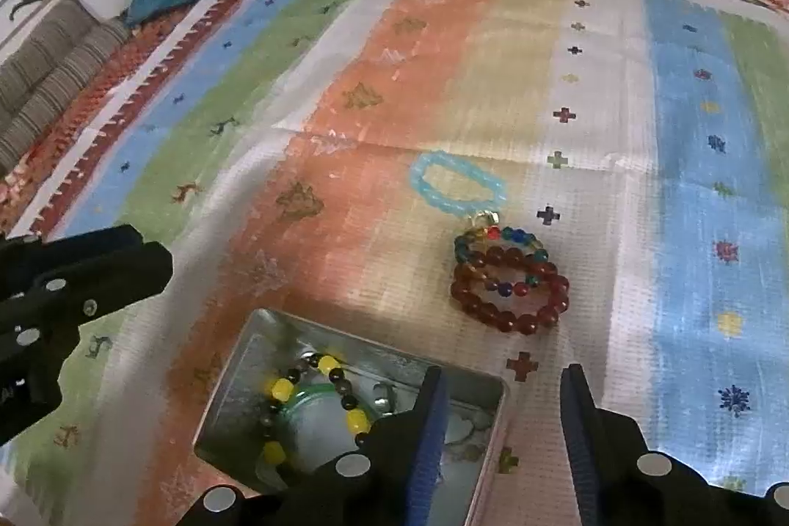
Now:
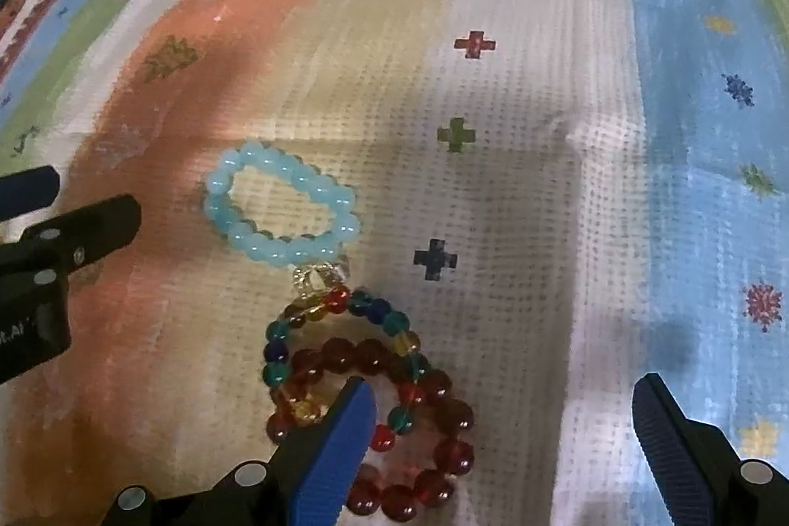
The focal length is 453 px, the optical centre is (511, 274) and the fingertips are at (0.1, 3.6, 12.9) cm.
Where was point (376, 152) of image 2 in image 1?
[513, 165]
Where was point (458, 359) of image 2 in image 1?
[560, 259]
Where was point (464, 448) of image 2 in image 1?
[564, 298]
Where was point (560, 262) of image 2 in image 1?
[612, 218]
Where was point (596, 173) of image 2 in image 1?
[631, 182]
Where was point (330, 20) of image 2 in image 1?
[476, 92]
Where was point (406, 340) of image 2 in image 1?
[535, 245]
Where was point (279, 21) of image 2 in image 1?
[440, 87]
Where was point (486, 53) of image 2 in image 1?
[571, 120]
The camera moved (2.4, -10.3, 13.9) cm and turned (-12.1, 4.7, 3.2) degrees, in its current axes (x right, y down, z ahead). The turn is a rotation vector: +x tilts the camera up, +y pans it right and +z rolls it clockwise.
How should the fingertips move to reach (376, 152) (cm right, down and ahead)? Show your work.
Same point in image 1: (513, 165)
Lens distortion: small
With the camera's turn undone = (513, 165) rotated by (12.1, -4.7, -3.2) degrees = (465, 57)
Disparity in y = 57 - 152 = -95 px
Pixels from centre = 57 - 274 = -217 px
Depth = (focal length * move down - pixels from centre * move ahead) / disparity = (453 * (-10.3) - (-217) * 13.9) / (-95) = (-4665.9 - (-3016.3)) / (-95) = -1649.6 / (-95) = 17.4 cm
Right of the camera: about -5.5 cm
Down from the camera: about -5.0 cm
From the fingertips = (right, down, depth) - fingertips = (-5.5, -5.0, 17.4) - (0.1, 3.6, 12.9) = (-5.6, -8.6, 4.5) cm
Is that point where the fingertips would close? no
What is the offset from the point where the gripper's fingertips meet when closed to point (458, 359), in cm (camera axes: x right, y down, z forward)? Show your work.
Same point in image 1: (560, 259)
Lens distortion: small
With the camera's turn undone = (560, 259) rotated by (12.1, -4.7, -3.2) degrees = (520, 160)
Disparity in y = 160 - 359 = -199 px
Pixels from centre = 160 - 274 = -114 px
Depth = (focal length * move down - pixels from centre * move ahead) / disparity = (453 * (-10.3) - (-114) * 13.9) / (-199) = (-4665.9 - (-1584.6)) / (-199) = -3081.3 / (-199) = 15.5 cm
Right of the camera = (x - centre x) * depth / focal length = (458 - 511) * 15.5 / 453 = -1.8 cm
Down from the camera = (y - centre y) * depth / focal length = (359 - 274) * 15.5 / 453 = 2.9 cm
From the fingertips = (right, down, depth) - fingertips = (-1.8, 2.9, 15.5) - (0.1, 3.6, 12.9) = (-1.9, -0.7, 2.6) cm
Is that point where the fingertips would close? no
